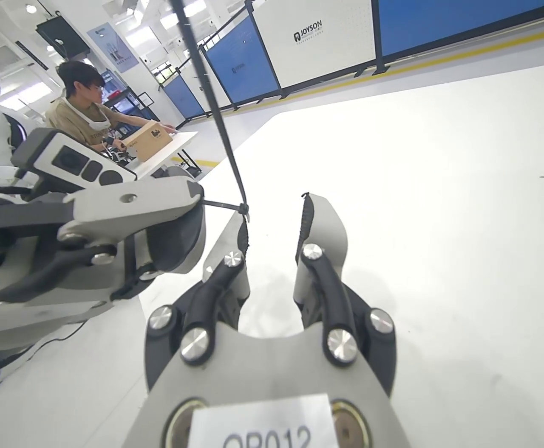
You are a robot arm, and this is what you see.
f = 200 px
> Depth to the white label @ (x=266, y=424), please.
1.7 inches
> Work out how far the surface at (x=458, y=148) is from the white label @ (x=266, y=424).
12.6 inches
> Please tell me the depth of the surface at (x=457, y=323) as seen from the camera.
5.4 inches
> The surface at (x=207, y=51) — depth?
125.6 inches
> distance from camera to the surface at (x=396, y=121)?
12.6 inches
> the surface at (x=474, y=338) or the surface at (x=458, y=148) nearer to camera
the surface at (x=474, y=338)
> I'm checking: the surface at (x=57, y=139) further than 2.7 inches from the camera?
yep
